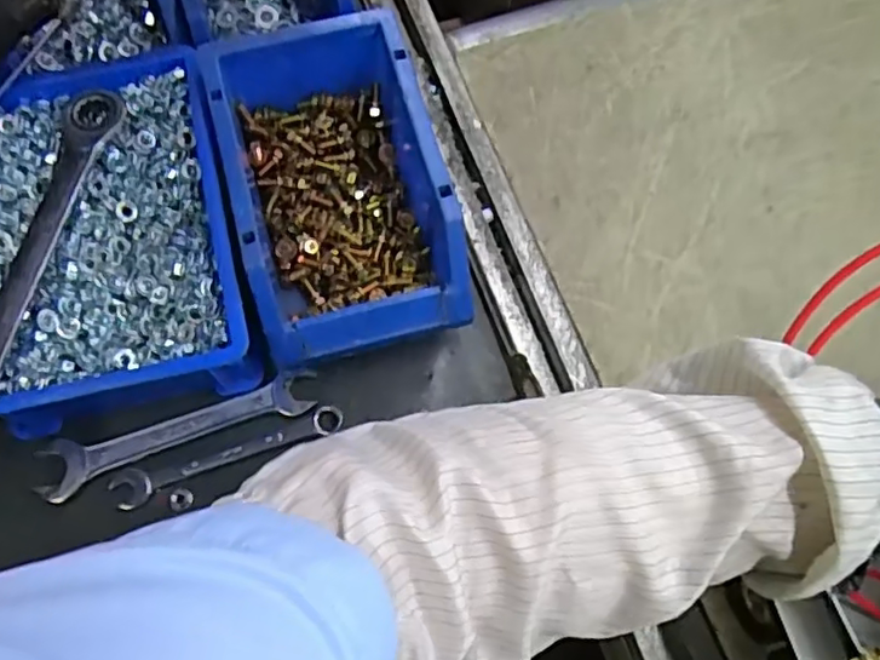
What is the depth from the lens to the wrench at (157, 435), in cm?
40.3
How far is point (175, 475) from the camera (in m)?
0.397
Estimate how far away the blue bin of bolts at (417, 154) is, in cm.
41.7
